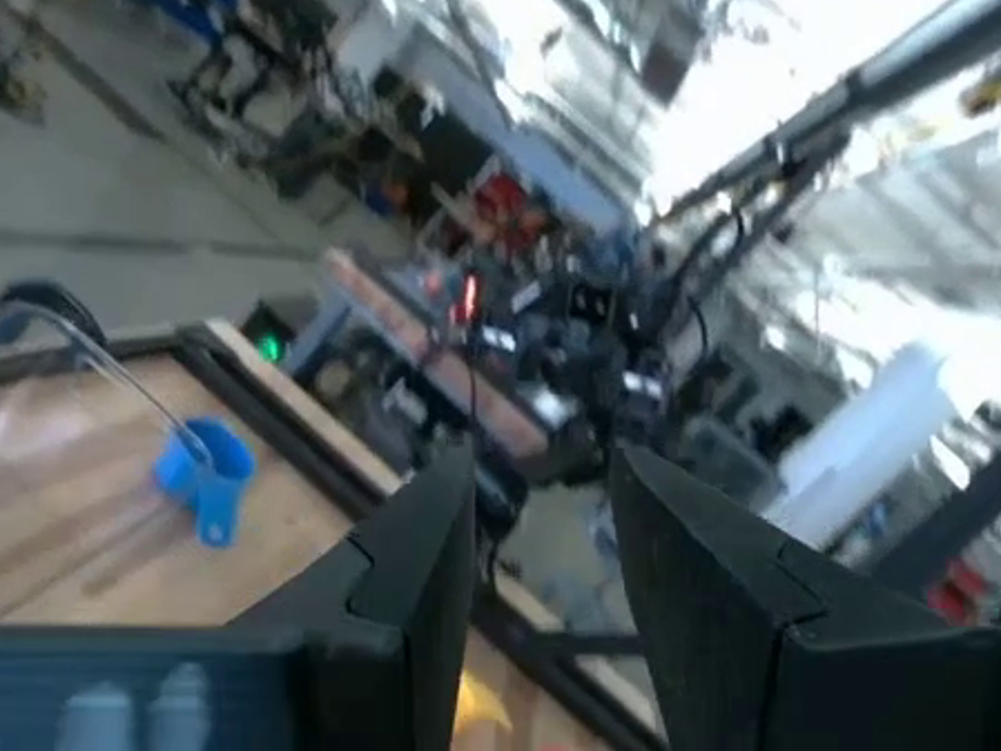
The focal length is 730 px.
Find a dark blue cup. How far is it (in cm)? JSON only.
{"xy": [201, 484], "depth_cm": 56.0}
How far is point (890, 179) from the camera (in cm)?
363.3
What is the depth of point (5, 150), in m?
2.719
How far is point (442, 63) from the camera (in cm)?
431.8
